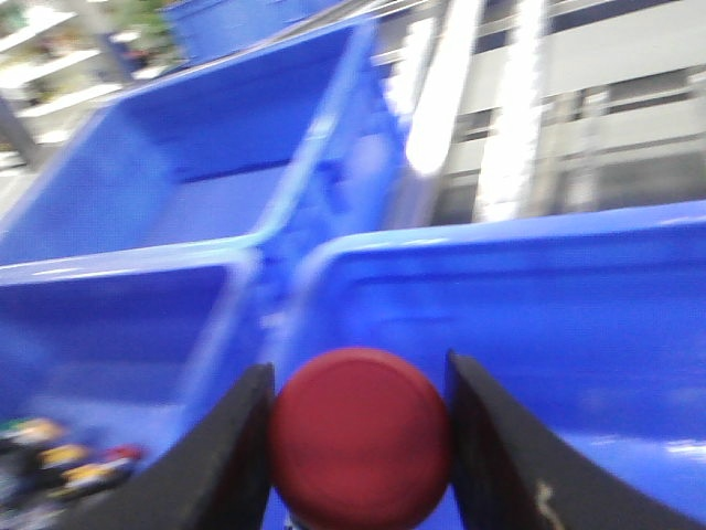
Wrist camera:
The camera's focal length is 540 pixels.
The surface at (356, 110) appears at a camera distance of 52.7 cm.
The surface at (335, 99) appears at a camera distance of 49.4 cm.
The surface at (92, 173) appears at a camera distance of 73.1 cm.
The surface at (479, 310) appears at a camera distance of 35.9 cm.
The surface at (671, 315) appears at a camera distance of 31.5 cm.
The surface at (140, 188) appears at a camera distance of 79.9 cm.
